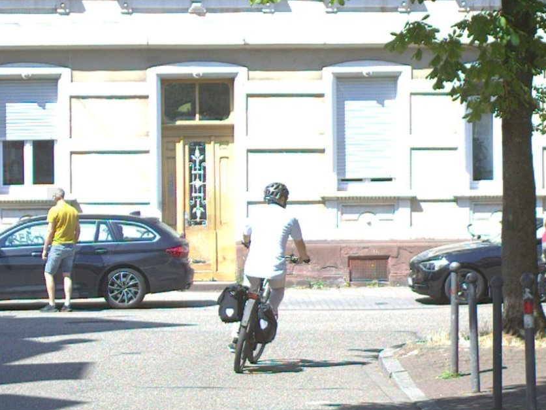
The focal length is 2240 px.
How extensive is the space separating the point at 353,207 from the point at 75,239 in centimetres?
707

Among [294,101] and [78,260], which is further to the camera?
[294,101]

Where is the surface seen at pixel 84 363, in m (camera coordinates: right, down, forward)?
(-1.90, 1.59, 22.57)

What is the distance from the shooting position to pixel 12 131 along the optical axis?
39518 millimetres

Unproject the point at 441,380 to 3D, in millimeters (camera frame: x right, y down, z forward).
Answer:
(1512, 1571, 20103)

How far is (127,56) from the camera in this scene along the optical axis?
39590mm

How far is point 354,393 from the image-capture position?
19137 mm

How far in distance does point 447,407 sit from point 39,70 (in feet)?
74.0

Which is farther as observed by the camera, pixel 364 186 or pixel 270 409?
pixel 364 186

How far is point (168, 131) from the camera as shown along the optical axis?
3959 centimetres

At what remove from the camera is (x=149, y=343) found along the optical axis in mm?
25391

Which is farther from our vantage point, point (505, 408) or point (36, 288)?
point (36, 288)

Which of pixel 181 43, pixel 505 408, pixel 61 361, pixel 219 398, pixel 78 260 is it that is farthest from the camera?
pixel 181 43

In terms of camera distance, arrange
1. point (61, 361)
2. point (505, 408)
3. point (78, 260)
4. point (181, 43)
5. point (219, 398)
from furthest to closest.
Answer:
1. point (181, 43)
2. point (78, 260)
3. point (61, 361)
4. point (219, 398)
5. point (505, 408)

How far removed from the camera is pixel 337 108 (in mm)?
39705

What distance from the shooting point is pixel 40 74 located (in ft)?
130

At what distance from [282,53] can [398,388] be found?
20.2 metres

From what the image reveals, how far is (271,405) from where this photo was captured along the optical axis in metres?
18.1

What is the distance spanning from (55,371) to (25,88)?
18.0 metres

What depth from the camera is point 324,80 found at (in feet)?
130

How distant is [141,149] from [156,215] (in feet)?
15.4

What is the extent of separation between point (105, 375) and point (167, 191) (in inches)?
730

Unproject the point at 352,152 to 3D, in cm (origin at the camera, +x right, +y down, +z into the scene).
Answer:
(141, -92, 3970)
